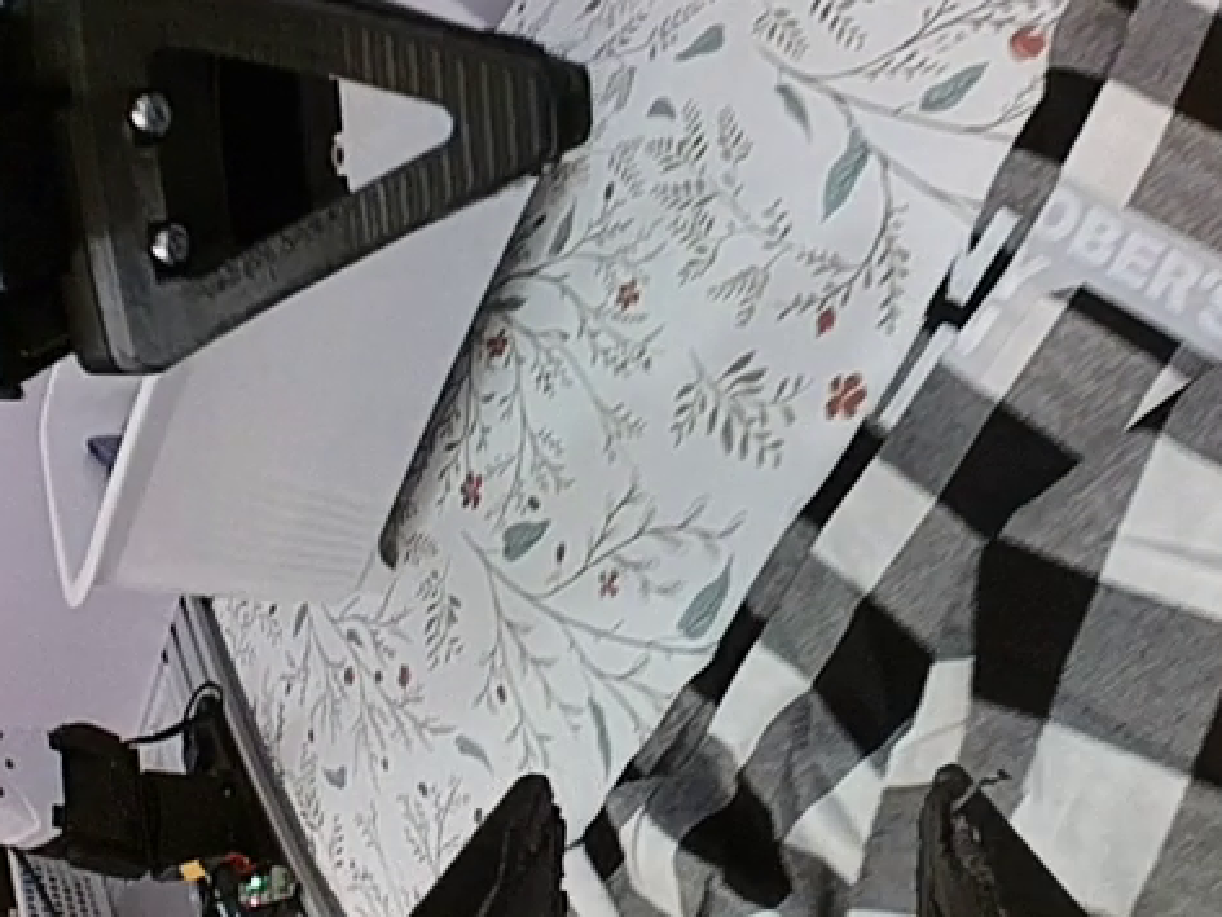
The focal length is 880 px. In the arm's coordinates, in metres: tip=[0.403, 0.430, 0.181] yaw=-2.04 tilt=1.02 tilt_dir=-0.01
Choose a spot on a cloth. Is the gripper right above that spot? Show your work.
Cloth: at (1192, 597)
Spot straight below the gripper: (1061, 750)
Offset right in the image ≈ 0.037 m
Offset up in the image ≈ 0.032 m
Image right, in the arm's axes = (cos(yaw), sin(yaw)) = (cos(-2.04), sin(-2.04)) = (-0.452, -0.892)
Image up, in the arm's axes = (-sin(yaw), cos(yaw)) = (0.892, -0.452)
Move = offset right × image right + offset up × image up = 0.037 × (-0.452, -0.892) + 0.032 × (0.892, -0.452) = (0.012, -0.047) m
Target = tip + move = (0.403, 0.430) + (0.012, -0.047) = (0.415, 0.383) m
Distance to move = √(0.012² + (-0.047)²) = 0.049 m
Lined up (within 0.02 m)? 0.049 ≥ 0.02, so no
